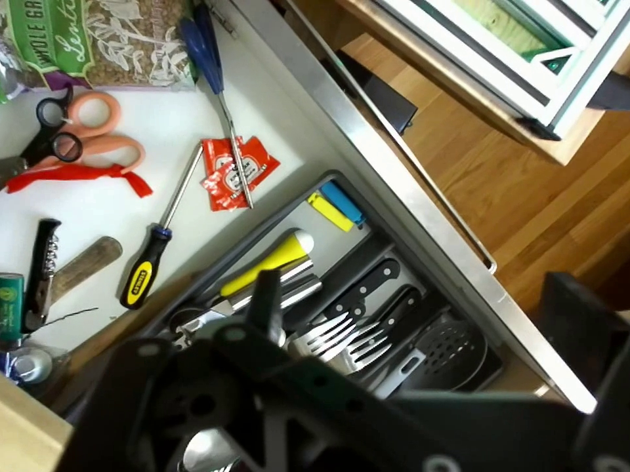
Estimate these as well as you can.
depth reading for pixel <584, 212>: 147cm
point-to-point distance pixel <406, 272>–the drawer seen at <288, 118>: 22cm
pixel <579, 206> distance from pixel <495, 83>: 119cm
which nearer pixel <495, 83> vs pixel <406, 272>: pixel <495, 83>
closer to viewer pixel <492, 174> vs the drawer seen at <288, 118>: the drawer seen at <288, 118>
